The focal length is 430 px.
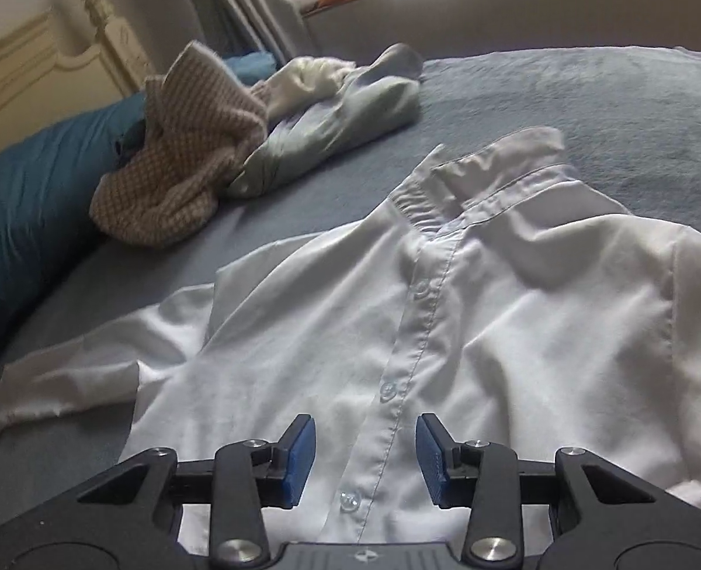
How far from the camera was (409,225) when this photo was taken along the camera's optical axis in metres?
0.34

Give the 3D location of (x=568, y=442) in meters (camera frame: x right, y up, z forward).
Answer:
(0.102, -0.072, 0.176)

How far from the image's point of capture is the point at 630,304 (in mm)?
203

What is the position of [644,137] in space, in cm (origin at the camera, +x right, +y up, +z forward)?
(27.8, 14.8, 33.2)

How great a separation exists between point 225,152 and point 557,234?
48.7 cm

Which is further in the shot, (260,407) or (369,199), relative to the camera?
(369,199)

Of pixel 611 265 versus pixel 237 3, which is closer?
pixel 611 265

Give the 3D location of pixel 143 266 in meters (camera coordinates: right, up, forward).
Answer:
(-0.294, 0.030, 0.571)

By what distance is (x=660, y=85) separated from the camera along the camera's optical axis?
0.40 m

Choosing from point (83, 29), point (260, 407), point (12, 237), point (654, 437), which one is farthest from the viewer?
point (83, 29)

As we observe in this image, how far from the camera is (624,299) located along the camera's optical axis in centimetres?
20.8

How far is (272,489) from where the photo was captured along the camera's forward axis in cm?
8.5

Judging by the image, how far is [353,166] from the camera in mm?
504

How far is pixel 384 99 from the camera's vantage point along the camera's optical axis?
552 millimetres

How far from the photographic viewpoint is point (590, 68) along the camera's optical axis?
0.49 meters

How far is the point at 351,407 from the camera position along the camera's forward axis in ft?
0.82

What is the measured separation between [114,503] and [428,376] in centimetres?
19.5

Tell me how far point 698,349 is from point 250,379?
28.1 cm

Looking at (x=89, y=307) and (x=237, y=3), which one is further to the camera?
(x=237, y=3)

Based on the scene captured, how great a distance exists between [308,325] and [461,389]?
0.13m

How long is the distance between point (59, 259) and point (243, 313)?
61.7cm

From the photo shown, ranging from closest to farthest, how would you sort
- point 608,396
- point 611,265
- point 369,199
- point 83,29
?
point 608,396
point 611,265
point 369,199
point 83,29

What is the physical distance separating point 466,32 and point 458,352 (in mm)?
1360
